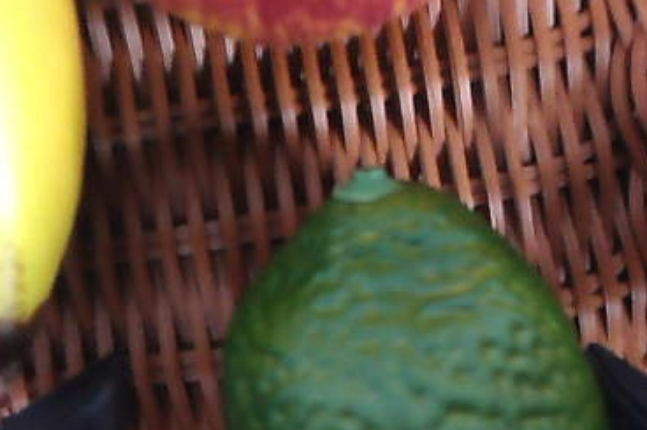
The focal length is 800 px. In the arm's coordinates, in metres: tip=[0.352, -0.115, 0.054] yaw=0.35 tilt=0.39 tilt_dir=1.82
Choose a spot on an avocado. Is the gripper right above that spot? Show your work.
Avocado: pixel (415, 409)
Where the gripper would land: (364, 371)
Offset right in the image ≈ 0.004 m
Offset up in the image ≈ 0.003 m
Image right, in the arm's axes = (cos(yaw), sin(yaw)) = (cos(0.35), sin(0.35)) = (0.939, 0.343)
Image up, in the arm's axes = (-sin(yaw), cos(yaw)) = (-0.343, 0.939)
Move = offset right × image right + offset up × image up = 0.004 × (0.939, 0.343) + 0.003 × (-0.343, 0.939) = (0.003, 0.004) m
New position = tip + move = (0.352, -0.115) + (0.003, 0.004) = (0.355, -0.111) m
Distance to move = √(0.003² + 0.004²) = 0.005 m
Lined up (within 0.02 m)? 0.005 < 0.02, so yes
